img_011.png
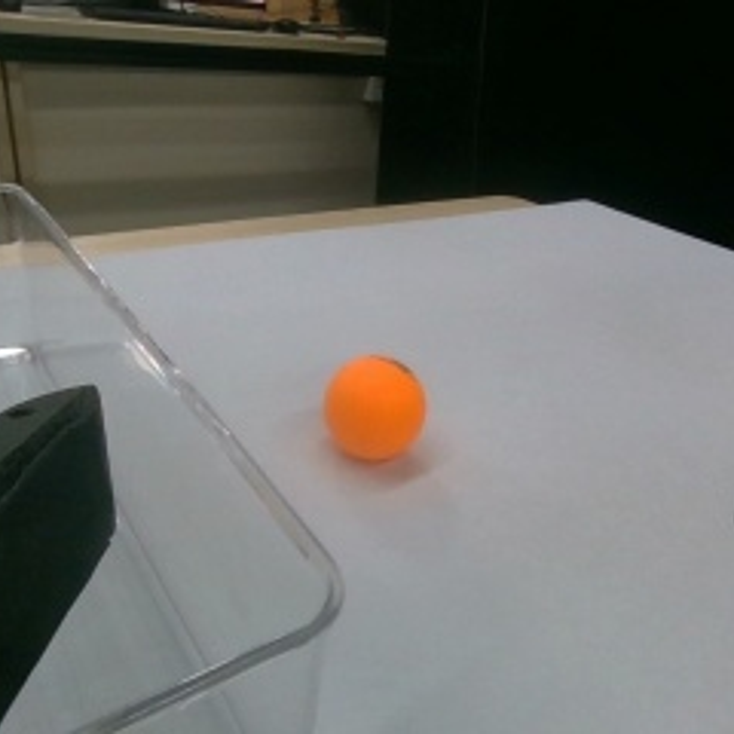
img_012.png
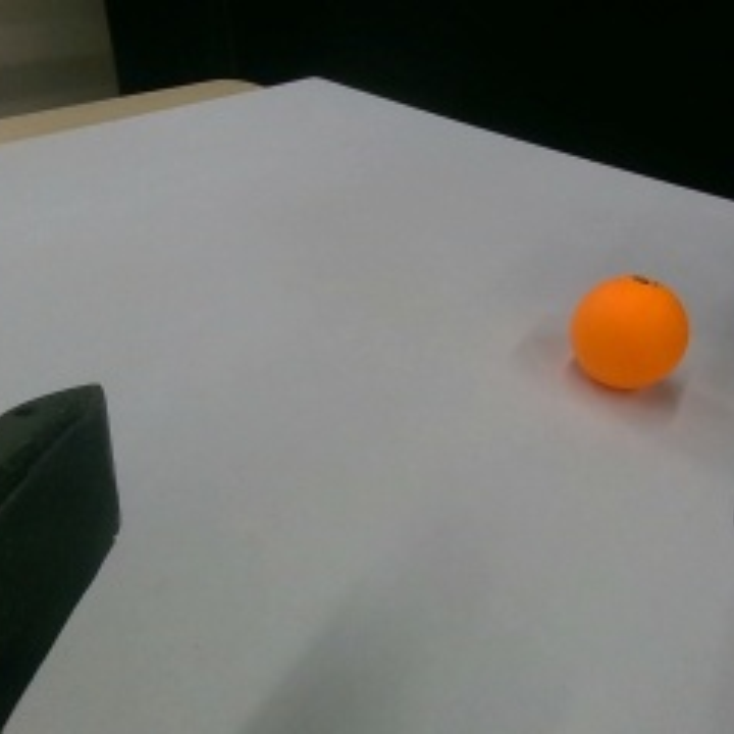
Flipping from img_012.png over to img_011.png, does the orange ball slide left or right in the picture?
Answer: Left
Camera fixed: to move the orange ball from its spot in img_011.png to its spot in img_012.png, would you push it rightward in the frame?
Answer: Yes
